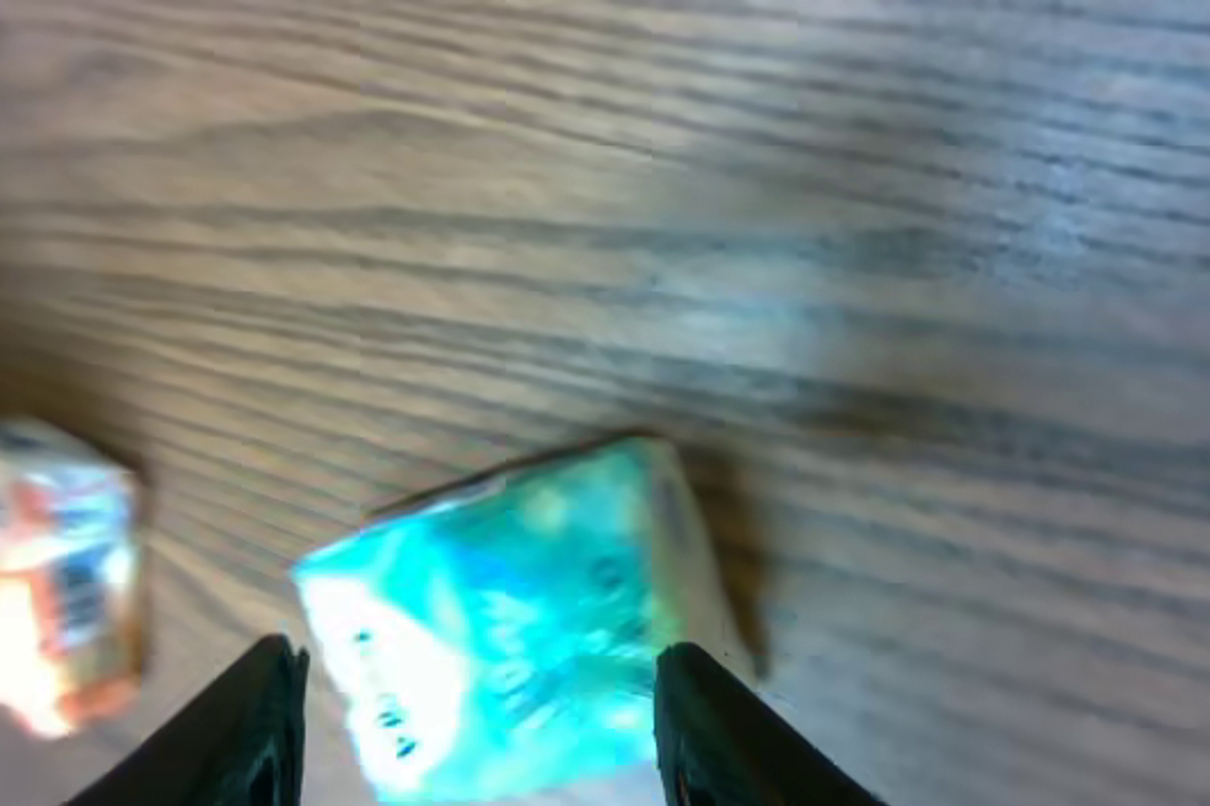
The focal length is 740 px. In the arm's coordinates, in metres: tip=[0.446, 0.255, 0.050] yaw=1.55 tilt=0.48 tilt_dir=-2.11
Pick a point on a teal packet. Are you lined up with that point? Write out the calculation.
Teal packet: at (497, 606)
Spot straight below the gripper: (565, 597)
Gap right in the image ~ -0.011 m
Gap up in the image ~ -0.002 m
Image right, in the arm's axes = (cos(yaw), sin(yaw)) = (cos(1.55), sin(1.55)) = (0.021, 1.000)
Image up, in the arm's axes = (-sin(yaw), cos(yaw)) = (-1.000, 0.021)
Move = gap right * image right + gap up * image up = -0.011 * (0.021, 1.000) + (-0.002) * (-1.000, 0.021) = (0.002, -0.011) m
Target = tip + move = (0.446, 0.255) + (0.002, -0.011) = (0.448, 0.244) m
Length of the move = sqrt(0.002**2 + (-0.011)**2) = 0.011 m
Lined up (within 0.02 m)? 0.011 < 0.02, so yes
